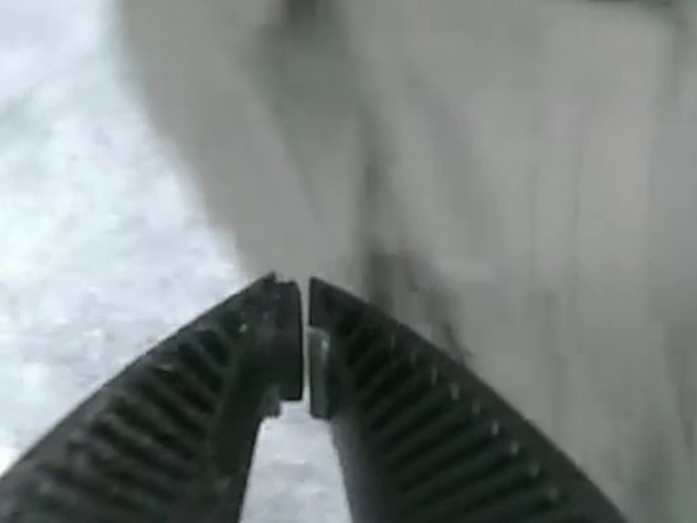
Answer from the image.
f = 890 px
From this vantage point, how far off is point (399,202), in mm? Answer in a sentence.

The depth is 139 millimeters.

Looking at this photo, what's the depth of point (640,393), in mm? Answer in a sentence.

The camera is 154 millimeters from point (640,393).

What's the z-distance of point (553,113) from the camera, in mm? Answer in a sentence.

Point (553,113) sits about 133 millimeters away.

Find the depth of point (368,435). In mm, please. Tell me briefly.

About 105 millimeters from the camera.

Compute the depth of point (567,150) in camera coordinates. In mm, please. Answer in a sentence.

It's roughly 135 millimeters from the lens.

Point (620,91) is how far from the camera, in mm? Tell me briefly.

131 millimeters from the camera.

